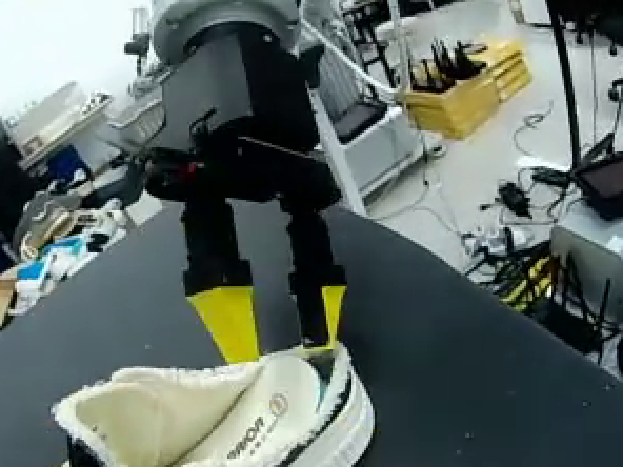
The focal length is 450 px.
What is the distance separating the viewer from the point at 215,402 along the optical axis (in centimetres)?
24.0

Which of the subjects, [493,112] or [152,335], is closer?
[152,335]

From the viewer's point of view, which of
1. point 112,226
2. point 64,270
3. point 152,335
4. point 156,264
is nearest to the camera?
point 152,335

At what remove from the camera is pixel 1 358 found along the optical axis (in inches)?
20.50

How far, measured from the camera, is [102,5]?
3.878m

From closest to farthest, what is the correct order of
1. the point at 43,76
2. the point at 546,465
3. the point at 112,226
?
the point at 546,465 < the point at 112,226 < the point at 43,76

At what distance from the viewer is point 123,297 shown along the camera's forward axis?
19.81 inches

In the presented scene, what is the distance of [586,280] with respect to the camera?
36.31 inches

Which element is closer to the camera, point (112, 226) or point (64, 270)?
point (64, 270)

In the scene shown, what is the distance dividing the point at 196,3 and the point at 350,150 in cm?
157.1

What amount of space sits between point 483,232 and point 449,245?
5.29 inches

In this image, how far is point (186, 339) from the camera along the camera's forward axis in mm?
388

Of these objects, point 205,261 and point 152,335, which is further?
point 152,335

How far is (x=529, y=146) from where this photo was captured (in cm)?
190.3

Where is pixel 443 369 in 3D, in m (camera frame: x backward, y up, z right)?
(-0.269, -0.082, 0.087)

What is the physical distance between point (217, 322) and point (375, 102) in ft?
6.218

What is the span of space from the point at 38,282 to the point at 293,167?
1275mm

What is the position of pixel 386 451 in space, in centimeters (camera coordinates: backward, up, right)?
(-23.5, -12.3, 4.8)

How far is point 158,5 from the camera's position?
0.243 meters

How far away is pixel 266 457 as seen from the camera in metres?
0.188

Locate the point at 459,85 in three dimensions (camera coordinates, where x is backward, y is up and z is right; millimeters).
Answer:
(-2093, 766, 769)

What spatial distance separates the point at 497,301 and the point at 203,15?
26.4cm

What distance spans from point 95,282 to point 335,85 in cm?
158.7
